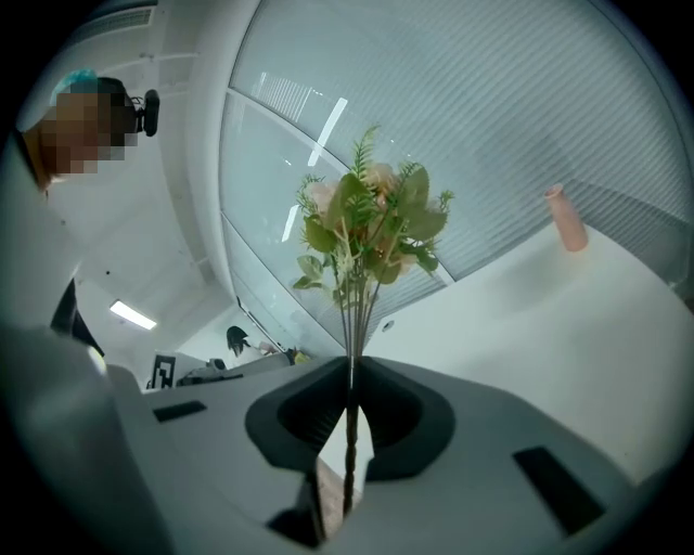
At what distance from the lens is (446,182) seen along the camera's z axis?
0.401m

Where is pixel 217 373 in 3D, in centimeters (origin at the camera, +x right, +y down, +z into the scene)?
(-17.7, 13.1, 16.5)

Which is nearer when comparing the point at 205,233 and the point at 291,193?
the point at 291,193

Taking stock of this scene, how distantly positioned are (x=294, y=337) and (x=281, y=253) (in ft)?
4.581

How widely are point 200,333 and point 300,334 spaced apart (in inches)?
121.11

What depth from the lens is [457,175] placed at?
37.3cm

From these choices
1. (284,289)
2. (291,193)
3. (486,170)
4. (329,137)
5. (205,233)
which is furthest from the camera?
(205,233)

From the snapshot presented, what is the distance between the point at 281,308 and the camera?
1703 millimetres

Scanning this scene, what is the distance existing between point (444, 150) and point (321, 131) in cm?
44.5

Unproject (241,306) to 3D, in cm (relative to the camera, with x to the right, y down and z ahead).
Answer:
(-257.5, 71.7, 346.8)

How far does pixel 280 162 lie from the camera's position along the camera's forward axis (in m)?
0.682

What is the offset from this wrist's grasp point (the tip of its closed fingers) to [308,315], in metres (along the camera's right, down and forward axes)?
(-0.353, 0.299, 1.297)

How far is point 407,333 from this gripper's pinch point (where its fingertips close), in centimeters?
48.6

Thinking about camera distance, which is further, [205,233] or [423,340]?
[205,233]

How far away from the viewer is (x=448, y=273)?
0.535m

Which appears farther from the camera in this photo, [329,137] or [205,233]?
[205,233]

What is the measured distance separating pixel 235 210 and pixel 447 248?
5.042 ft

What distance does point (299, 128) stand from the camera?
53.1 centimetres

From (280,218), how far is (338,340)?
1043mm

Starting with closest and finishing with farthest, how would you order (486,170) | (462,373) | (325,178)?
1. (462,373)
2. (486,170)
3. (325,178)

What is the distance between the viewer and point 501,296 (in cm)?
30.0

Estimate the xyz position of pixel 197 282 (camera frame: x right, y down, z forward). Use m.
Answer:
(-3.499, 0.143, 2.994)

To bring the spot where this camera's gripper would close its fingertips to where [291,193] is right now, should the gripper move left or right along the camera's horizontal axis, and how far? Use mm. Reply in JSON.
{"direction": "left", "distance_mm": 289}

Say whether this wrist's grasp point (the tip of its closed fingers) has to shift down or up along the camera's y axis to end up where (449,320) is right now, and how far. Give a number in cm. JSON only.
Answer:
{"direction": "down", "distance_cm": 6.9}

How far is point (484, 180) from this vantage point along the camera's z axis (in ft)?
1.107

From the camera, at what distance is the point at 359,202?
0.113m

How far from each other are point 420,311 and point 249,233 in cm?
137.3
